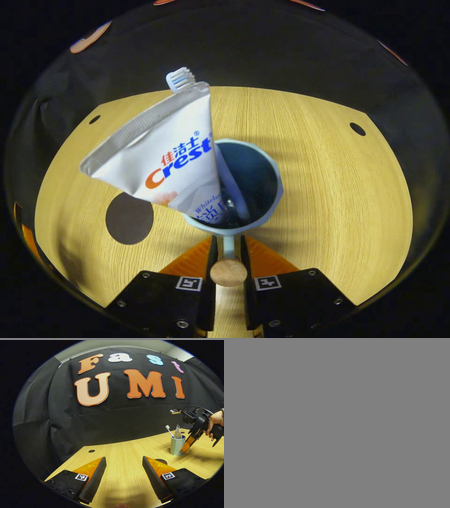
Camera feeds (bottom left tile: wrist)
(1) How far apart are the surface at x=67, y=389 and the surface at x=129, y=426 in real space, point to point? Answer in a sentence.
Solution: The distance of the surface at x=67, y=389 from the surface at x=129, y=426 is about 662 mm.
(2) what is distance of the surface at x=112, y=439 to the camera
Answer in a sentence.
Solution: Looking through the camera, the surface at x=112, y=439 is about 619 mm away.
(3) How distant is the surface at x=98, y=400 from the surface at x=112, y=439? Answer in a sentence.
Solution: The Euclidean distance from the surface at x=112, y=439 to the surface at x=98, y=400 measures 380 mm.
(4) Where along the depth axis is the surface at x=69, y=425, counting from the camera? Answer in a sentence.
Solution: Looking through the camera, the surface at x=69, y=425 is about 565 mm away.
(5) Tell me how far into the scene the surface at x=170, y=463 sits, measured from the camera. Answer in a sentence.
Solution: The surface at x=170, y=463 appears at a camera distance of 228 mm.
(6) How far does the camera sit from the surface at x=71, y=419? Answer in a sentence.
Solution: The depth of the surface at x=71, y=419 is 568 mm.
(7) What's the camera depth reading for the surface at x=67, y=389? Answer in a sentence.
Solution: The surface at x=67, y=389 is at a depth of 510 mm.
